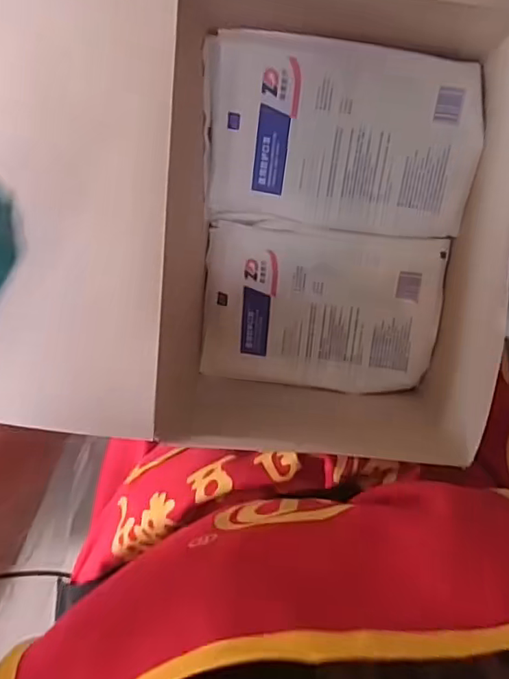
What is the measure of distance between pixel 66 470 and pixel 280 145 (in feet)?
1.50

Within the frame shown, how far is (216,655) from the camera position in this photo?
0.17 m

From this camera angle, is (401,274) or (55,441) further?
(55,441)

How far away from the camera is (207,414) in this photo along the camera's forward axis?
1.587ft

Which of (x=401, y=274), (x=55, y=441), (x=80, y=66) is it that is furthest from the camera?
(x=55, y=441)

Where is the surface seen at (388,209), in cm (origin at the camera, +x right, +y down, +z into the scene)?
(10.4, -10.1, 38.9)

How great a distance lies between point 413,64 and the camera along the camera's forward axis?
34.2 centimetres

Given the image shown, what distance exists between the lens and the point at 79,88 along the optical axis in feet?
0.96

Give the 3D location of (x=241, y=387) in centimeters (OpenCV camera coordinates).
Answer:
(-0.8, 4.0, 48.0)

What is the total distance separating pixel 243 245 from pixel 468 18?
0.22m

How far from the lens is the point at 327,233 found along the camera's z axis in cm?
40.4

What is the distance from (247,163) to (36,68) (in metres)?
0.15

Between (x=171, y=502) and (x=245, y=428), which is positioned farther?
(x=245, y=428)

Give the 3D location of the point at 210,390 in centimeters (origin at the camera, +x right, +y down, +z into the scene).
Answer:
(-3.5, 4.2, 47.8)

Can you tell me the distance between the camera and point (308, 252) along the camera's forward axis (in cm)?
41.4

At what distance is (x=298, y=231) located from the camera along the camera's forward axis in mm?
409

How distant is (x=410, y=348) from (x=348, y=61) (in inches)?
8.83

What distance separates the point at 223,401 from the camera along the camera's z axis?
482 millimetres

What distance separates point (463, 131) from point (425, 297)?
128 mm

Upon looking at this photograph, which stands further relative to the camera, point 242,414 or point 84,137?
point 242,414

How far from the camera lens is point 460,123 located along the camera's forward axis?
350 millimetres

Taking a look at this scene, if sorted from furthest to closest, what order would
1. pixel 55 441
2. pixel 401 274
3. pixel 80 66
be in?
1. pixel 55 441
2. pixel 401 274
3. pixel 80 66

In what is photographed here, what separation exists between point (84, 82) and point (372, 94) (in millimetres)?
189
